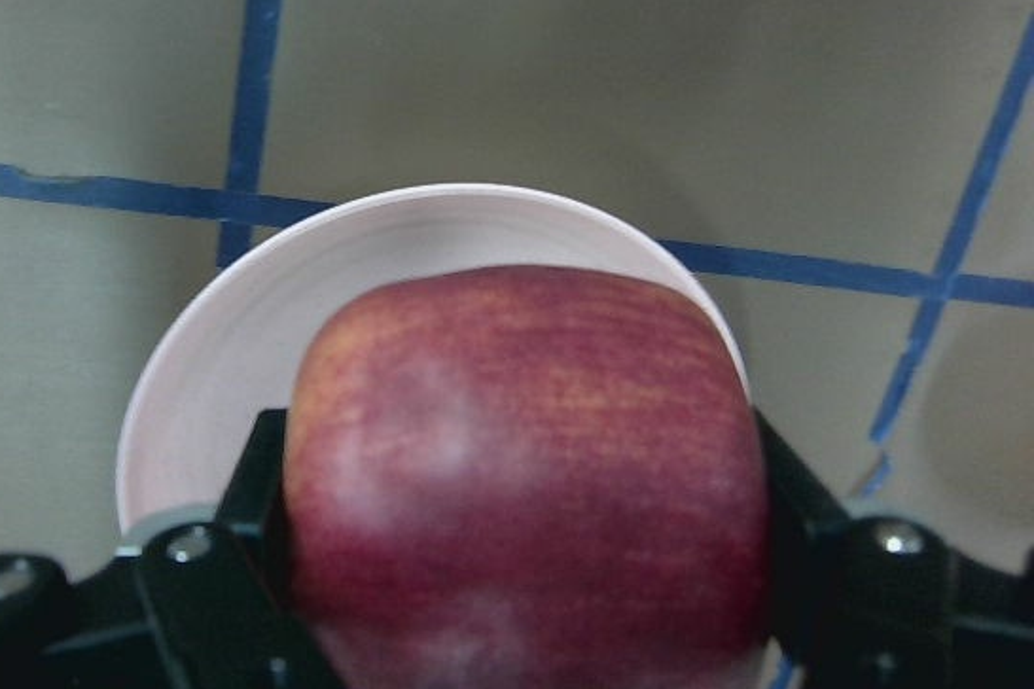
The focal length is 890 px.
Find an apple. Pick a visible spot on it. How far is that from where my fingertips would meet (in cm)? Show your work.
Where the fingertips would meet: at (507, 448), depth ≈ 15.9 cm
Apple: at (527, 500), depth ≈ 11.1 cm
Forward = object depth - fingertip depth = 11.1 - 15.9 = -4.8 cm
Right of the fingertips ≈ -0.1 cm
Down from the fingertips ≈ -0.5 cm
Total distance = √(forward² + right² + down²) = √((-4.8)² + (-0.1)² + (-0.5)²) = 4.8 cm
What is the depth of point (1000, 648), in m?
0.097
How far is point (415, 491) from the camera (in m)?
0.113
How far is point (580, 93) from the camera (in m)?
0.269
